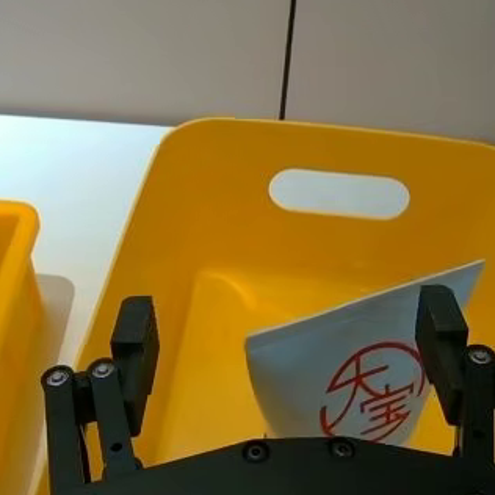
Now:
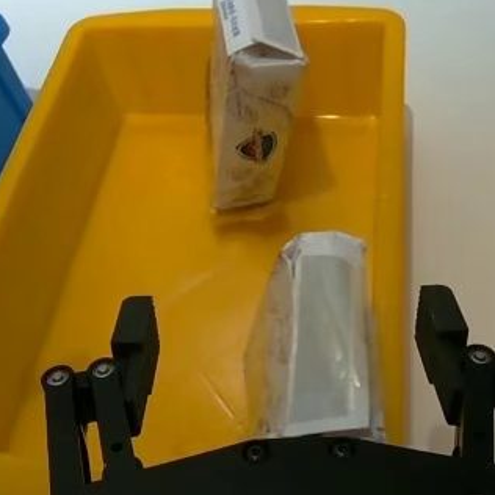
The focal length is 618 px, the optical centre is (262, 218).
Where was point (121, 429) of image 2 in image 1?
on the gripper
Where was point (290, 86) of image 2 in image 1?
out of view
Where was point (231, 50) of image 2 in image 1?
out of view
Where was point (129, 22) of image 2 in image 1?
out of view
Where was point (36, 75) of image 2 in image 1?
out of view
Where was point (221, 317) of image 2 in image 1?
out of view
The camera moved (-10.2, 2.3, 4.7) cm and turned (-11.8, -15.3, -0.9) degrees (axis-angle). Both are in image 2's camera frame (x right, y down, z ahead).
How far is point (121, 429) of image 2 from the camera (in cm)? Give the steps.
Match in image 1: it moves with the camera, so can't triangulate
Depth ~ 14.2 cm
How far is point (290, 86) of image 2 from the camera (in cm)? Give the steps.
Match in image 1: out of view, so can't triangulate
Depth ~ 26.7 cm
